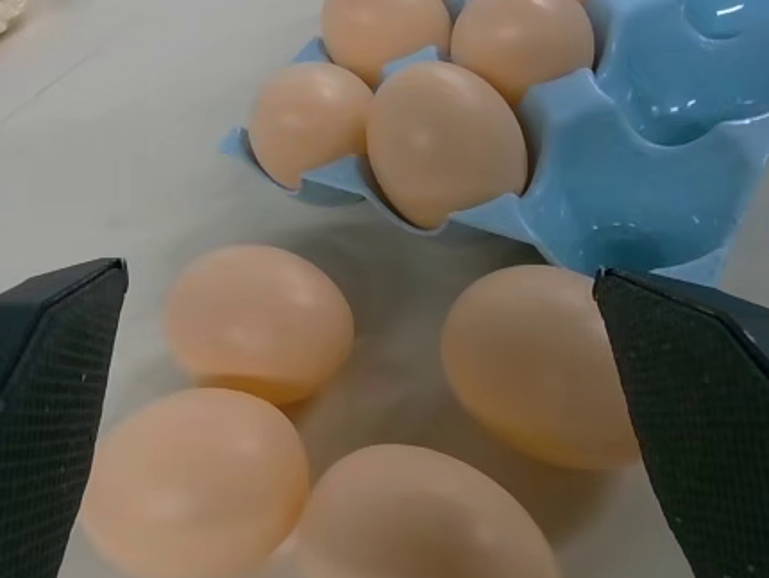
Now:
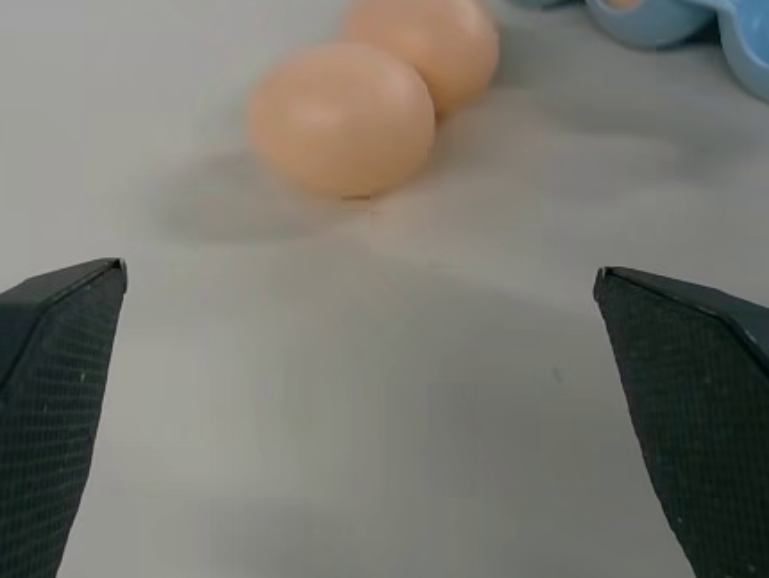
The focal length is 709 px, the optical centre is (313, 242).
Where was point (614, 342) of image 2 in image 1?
on the gripper
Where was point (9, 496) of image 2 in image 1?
on the gripper
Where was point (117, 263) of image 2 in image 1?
on the gripper
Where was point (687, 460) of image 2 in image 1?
on the gripper
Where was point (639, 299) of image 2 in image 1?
on the gripper
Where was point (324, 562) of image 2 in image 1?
out of view
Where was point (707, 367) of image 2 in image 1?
on the gripper
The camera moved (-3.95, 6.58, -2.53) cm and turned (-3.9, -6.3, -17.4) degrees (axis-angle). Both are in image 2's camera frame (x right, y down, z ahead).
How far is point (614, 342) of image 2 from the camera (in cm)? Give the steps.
Same point in image 1: it moves with the camera, so can't triangulate
Estimated depth ≈ 9.9 cm
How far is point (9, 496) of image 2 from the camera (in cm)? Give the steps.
Same point in image 1: it moves with the camera, so can't triangulate
Estimated depth ≈ 6.5 cm
